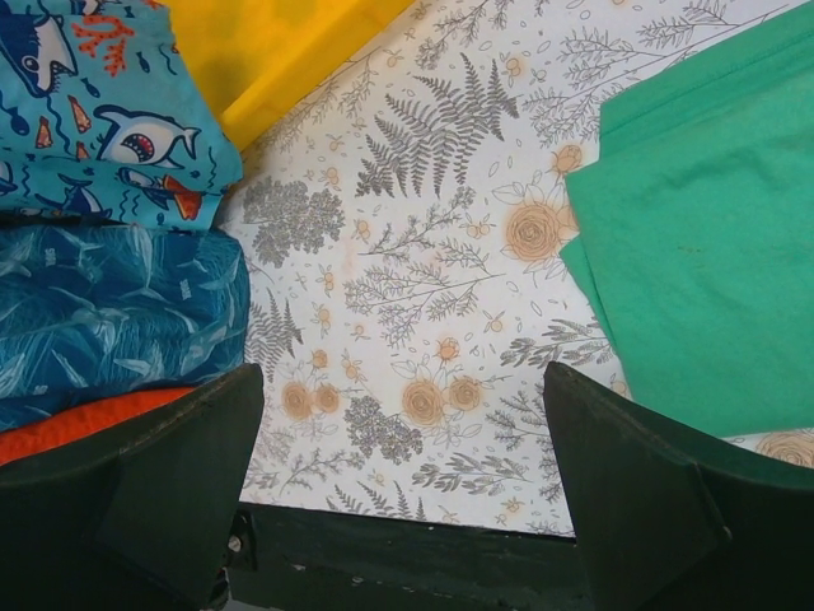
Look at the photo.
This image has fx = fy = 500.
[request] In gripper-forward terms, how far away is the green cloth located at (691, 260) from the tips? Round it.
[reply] Approximately 14 centimeters
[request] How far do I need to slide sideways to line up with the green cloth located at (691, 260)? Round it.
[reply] Right by 17 centimeters
